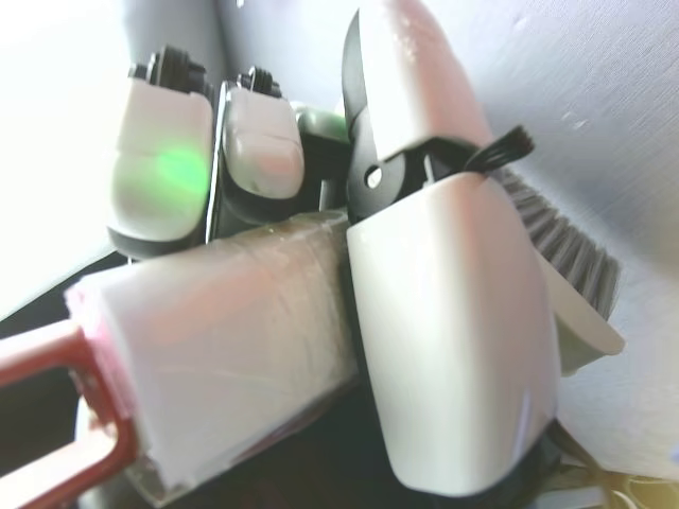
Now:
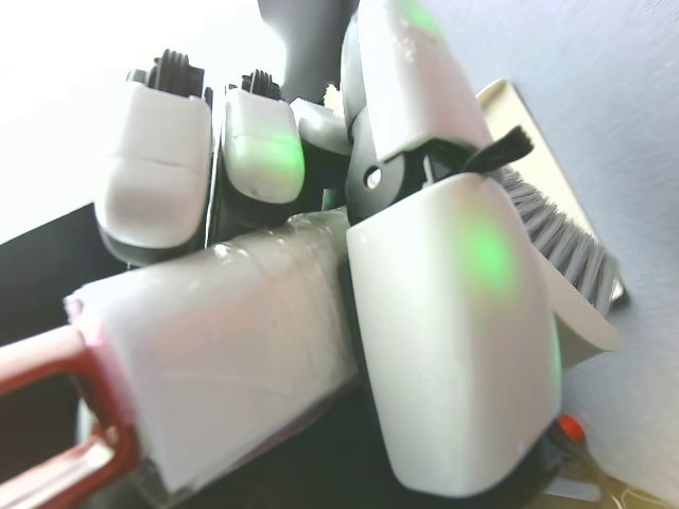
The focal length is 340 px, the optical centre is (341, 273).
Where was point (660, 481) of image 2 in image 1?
[655, 460]
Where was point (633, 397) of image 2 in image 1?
[600, 382]
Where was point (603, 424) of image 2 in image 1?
[583, 419]
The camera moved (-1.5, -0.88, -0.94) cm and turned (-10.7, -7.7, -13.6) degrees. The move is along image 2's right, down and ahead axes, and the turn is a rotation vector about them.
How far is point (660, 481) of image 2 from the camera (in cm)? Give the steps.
Match in image 1: (655, 460)
Lens distortion: too large to triangulate
Depth by eye ≈ 27.8 cm
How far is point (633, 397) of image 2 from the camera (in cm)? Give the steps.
Match in image 1: (600, 382)
Lens distortion: too large to triangulate
Depth by eye ≈ 26.7 cm
